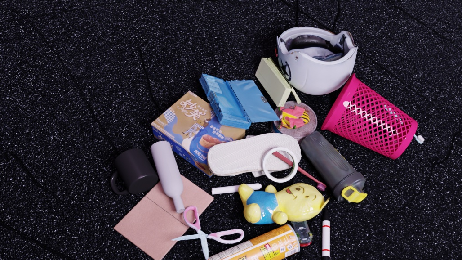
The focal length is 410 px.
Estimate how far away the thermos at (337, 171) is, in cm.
112.8
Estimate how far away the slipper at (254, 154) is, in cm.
110.3
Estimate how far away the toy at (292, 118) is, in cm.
116.4
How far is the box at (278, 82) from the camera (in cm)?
123.2
